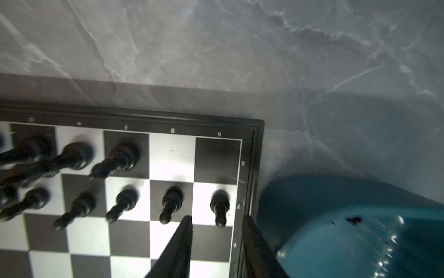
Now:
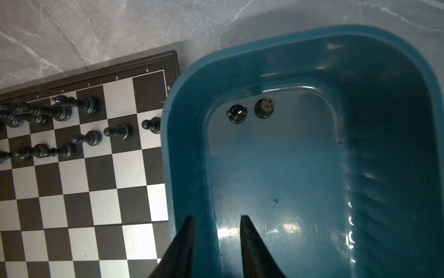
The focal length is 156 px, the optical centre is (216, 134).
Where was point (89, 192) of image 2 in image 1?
[110, 258]
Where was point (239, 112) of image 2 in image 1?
hidden
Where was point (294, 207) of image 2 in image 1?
out of view
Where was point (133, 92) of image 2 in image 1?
[194, 155]
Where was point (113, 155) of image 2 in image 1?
[151, 222]
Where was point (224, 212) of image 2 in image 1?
out of view
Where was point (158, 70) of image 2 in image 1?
[234, 137]
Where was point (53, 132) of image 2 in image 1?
[59, 177]
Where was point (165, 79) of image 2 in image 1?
[241, 151]
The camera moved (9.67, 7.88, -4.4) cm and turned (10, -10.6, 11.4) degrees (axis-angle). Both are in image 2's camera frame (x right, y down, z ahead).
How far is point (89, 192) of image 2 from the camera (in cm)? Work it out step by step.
In image 1: (110, 258)
Lens distortion: small, but non-square pixels can throw off triangulation
Depth by eye ≈ 17.4 cm
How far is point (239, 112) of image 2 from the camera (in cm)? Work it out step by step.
In image 1: hidden, so can't triangulate
Depth by eye ≈ 15.1 cm
